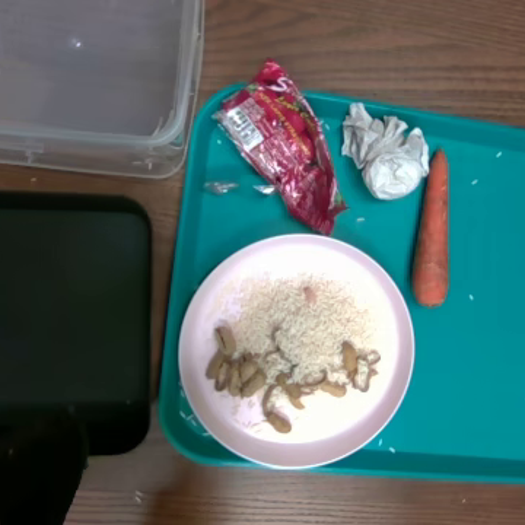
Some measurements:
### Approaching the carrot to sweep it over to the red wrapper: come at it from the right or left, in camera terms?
Right

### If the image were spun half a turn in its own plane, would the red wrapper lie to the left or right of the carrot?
Right

